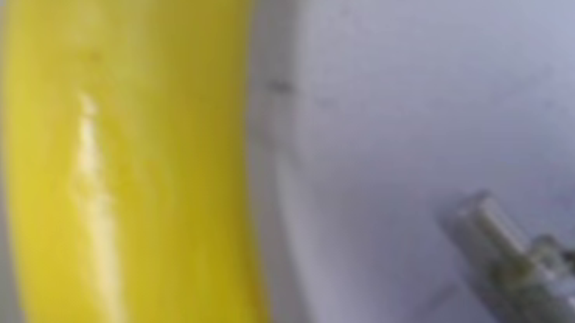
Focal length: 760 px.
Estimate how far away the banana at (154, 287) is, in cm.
10.6
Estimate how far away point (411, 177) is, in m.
0.122
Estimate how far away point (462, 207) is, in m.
0.121
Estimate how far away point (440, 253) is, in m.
0.123
